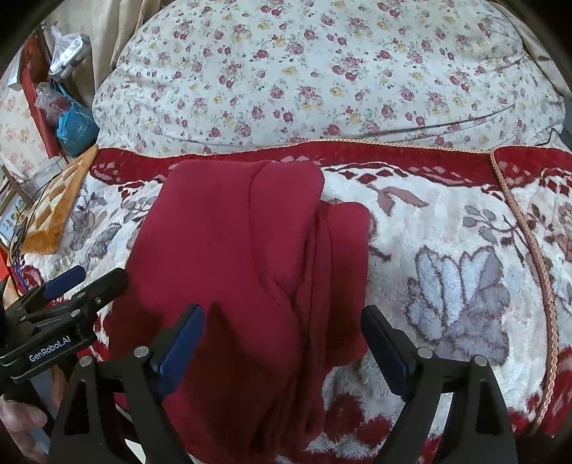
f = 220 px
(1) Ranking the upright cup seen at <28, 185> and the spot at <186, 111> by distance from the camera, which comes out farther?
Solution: not in the image
(2) Please estimate how far the blanket seen at <464, 214> lies from the spot at <389, 167>. In meters, please. Leave out the unit.
Solution: 0.136
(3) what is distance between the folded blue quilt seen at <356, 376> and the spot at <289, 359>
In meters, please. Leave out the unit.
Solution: not found
